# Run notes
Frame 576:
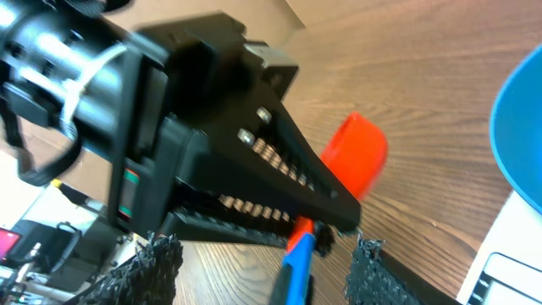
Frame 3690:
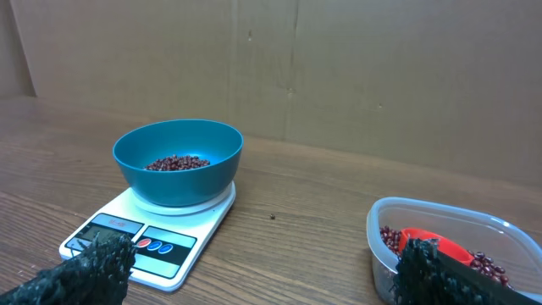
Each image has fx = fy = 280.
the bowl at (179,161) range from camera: 16.5 in
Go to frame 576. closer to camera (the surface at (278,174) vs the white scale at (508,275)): the surface at (278,174)
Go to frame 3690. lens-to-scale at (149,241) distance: 12.4 in
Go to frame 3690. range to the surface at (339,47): 21.5 in
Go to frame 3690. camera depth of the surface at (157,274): 11.1 in
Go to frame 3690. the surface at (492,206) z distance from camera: 17.9 in
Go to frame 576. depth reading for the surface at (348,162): 5.3 in
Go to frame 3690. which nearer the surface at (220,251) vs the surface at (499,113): the surface at (220,251)
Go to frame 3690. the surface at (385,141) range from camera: 23.0 in
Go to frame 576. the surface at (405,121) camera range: 13.5 in
